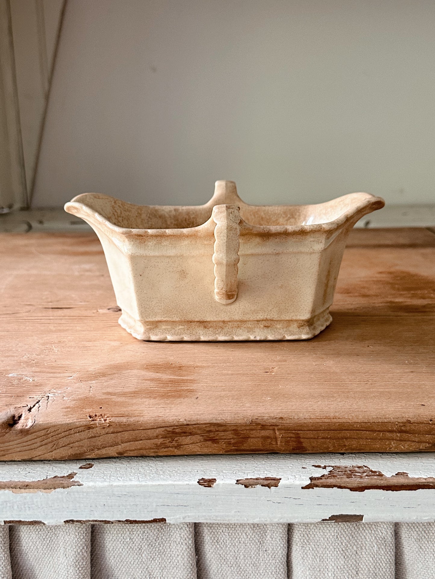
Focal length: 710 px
If you measured straight from the spot at pixel (343, 375) to the ceramic handle at (225, 251) with a ruler, what would you get in cm?

10.1 cm.

If you measured straight from the spot at pixel (299, 286) to the antique ironstone gravy boat at (222, 264) with a ruler, what would you get in cm?

5.6 cm.

If you measured straight from the spot at pixel (23, 340) to the spot at pixel (222, 370) with a ruler, what would you get in cm?

13.9 cm.

Depth to the antique ironstone gravy boat at (222, 264), please. In cm, please.

42.1 cm.

